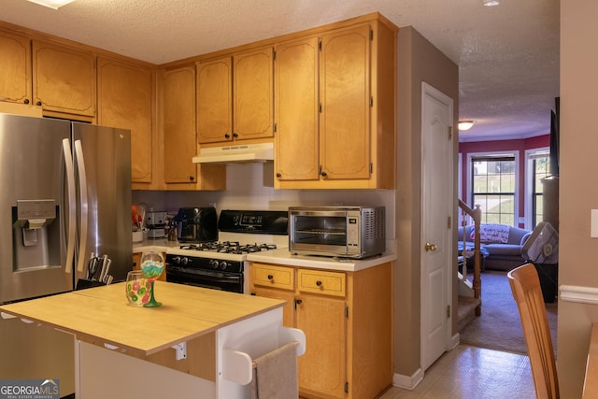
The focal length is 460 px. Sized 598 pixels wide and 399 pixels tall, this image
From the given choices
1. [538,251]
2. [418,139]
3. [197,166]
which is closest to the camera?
[418,139]

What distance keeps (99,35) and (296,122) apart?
5.03 feet

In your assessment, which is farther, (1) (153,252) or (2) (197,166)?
(2) (197,166)

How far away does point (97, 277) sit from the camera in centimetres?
258

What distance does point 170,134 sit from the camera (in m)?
3.96

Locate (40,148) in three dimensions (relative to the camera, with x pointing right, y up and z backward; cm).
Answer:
(-157, 31, -279)

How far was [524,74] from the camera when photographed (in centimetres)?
418

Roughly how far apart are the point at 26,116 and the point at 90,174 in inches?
19.7

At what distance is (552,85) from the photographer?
181 inches

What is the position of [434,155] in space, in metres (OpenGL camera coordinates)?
(1.02, 0.33, -3.48)

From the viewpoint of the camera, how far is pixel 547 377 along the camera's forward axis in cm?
159

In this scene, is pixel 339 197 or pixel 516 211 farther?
pixel 516 211

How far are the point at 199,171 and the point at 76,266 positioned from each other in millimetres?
1240

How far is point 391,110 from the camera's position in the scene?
3068 millimetres

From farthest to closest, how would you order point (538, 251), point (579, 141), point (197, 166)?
1. point (538, 251)
2. point (197, 166)
3. point (579, 141)

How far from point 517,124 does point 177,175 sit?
5604 mm

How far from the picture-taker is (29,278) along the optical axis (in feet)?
9.00

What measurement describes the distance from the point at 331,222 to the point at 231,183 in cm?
135

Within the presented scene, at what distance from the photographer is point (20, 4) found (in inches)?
107

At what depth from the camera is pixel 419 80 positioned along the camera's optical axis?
10.5ft

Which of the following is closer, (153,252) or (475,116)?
(153,252)

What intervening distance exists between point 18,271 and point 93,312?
1.34 meters

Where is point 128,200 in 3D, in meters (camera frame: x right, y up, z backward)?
(-1.23, -0.01, -3.30)
